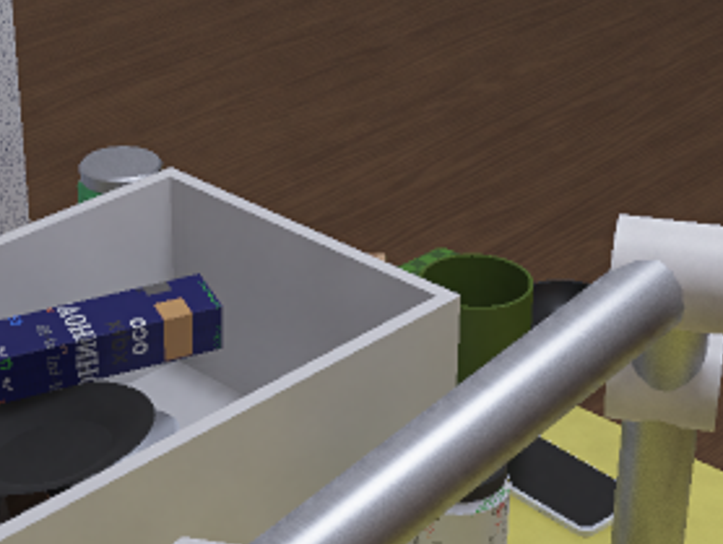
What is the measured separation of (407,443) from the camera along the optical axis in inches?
37.06

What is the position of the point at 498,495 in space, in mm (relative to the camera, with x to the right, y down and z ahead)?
(86, 141, 1183)

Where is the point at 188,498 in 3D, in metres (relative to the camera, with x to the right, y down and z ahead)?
(-0.107, 0.140, 1.162)

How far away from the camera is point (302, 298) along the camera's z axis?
1.41m

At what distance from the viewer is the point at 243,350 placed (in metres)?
1.49

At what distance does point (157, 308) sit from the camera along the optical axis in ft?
4.37

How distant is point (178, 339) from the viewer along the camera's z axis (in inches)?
52.59

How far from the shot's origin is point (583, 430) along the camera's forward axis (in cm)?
147.1

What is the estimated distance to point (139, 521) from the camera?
44.68 inches

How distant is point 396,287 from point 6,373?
10.93 inches

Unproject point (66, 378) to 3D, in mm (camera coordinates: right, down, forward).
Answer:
(-205, 74, 1310)

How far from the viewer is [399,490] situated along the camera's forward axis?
3.023 ft

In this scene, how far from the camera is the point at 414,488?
0.93 meters
